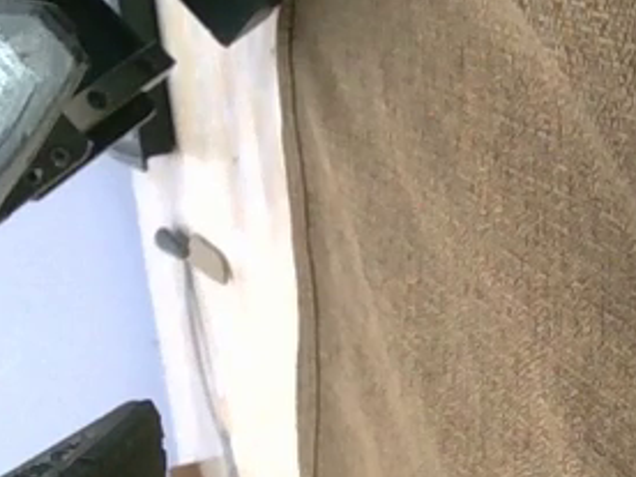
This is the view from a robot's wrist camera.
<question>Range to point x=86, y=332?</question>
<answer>94.0 centimetres.</answer>
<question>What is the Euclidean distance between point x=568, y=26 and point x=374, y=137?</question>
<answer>10.5 centimetres.</answer>
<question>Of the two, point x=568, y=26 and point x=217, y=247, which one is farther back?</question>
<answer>Point x=217, y=247.</answer>
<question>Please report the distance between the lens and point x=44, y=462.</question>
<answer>11.9 centimetres.</answer>
